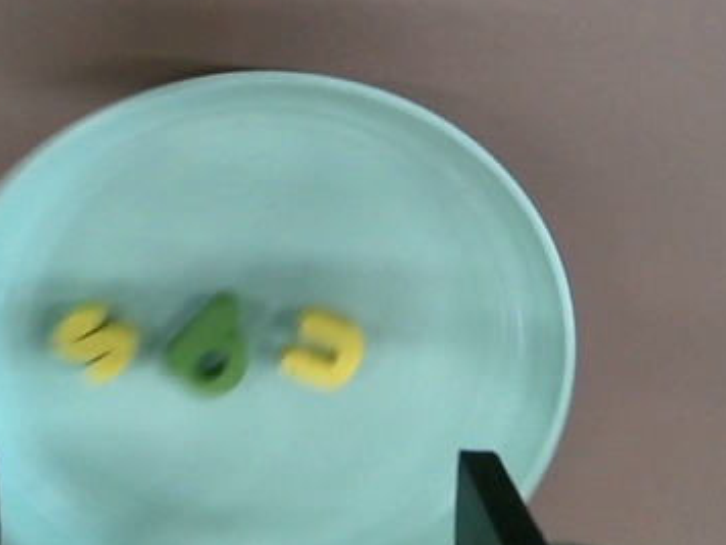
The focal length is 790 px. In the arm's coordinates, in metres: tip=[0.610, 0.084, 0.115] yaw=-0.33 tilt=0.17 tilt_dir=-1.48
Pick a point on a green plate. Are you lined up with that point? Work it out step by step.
Green plate: pixel (241, 182)
Spot straight below the gripper: (229, 278)
Error right in the image ~ 0.005 m
Error up in the image ~ 0.034 m
Image right, in the arm's axes = (cos(yaw), sin(yaw)) = (cos(-0.33), sin(-0.33)) = (0.946, -0.324)
Image up, in the arm's axes = (-sin(yaw), cos(yaw)) = (0.324, 0.946)
Move = error right * image right + error up * image up = 0.005 * (0.946, -0.324) + 0.034 * (0.324, 0.946) = (0.016, 0.031) m
Target = tip + move = (0.610, 0.084) + (0.016, 0.031) = (0.626, 0.115) m
Length of the move = sqrt(0.016**2 + 0.031**2) = 0.035 m
Lined up (within 0.02 m)? 0.035 >= 0.02, so no
